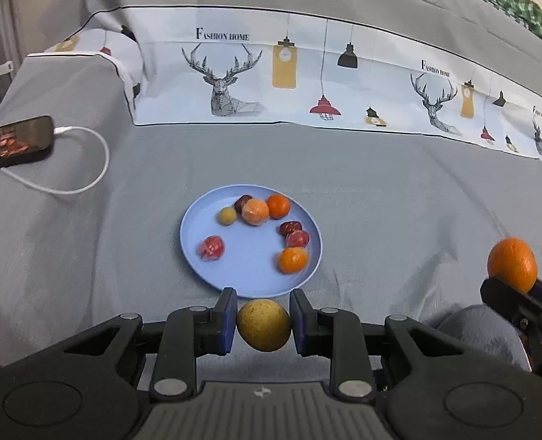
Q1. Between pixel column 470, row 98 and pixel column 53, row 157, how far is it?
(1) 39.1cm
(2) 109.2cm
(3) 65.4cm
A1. 2

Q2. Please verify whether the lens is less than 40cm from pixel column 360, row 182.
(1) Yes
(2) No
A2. 2

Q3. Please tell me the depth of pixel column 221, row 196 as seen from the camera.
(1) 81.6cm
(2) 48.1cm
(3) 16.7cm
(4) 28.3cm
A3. 2

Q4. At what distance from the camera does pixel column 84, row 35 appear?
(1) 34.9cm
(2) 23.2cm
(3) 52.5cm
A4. 3

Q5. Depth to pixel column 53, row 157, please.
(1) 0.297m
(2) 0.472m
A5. 1

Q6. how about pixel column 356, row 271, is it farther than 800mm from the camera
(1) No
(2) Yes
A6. 1

